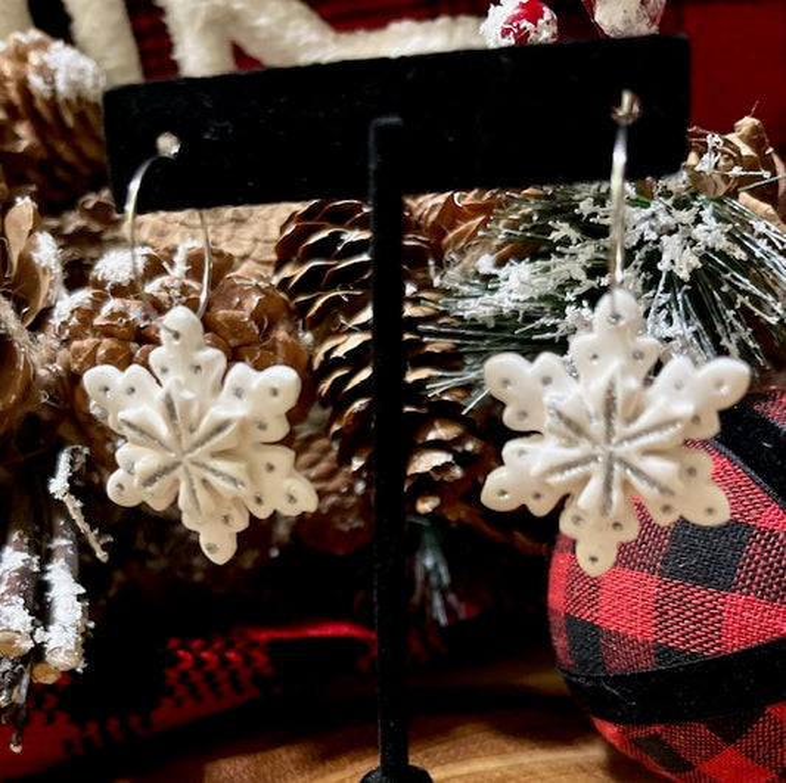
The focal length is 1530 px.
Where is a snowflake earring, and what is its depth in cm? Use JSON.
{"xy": [609, 419], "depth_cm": 15.3}
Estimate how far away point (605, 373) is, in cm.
15.2
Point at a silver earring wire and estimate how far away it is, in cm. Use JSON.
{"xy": [618, 185], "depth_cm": 15.4}
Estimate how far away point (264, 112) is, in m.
0.159
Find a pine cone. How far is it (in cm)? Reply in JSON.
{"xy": [348, 357], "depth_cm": 19.2}
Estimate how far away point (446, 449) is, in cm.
19.1
